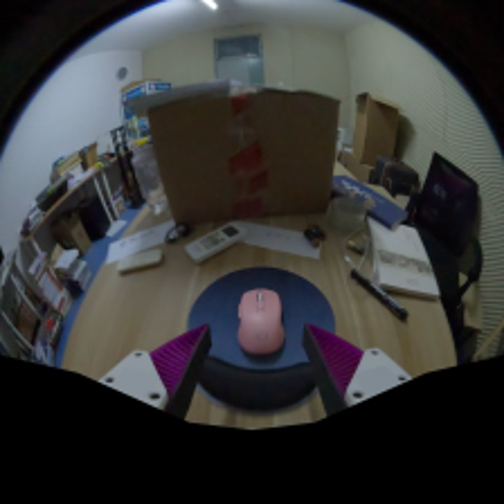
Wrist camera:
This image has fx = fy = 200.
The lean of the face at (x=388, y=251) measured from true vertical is 88°.
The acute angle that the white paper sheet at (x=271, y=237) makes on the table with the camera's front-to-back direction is 66°.
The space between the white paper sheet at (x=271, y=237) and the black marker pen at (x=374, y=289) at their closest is 82 mm.
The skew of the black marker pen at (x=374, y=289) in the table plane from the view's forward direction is 32°.
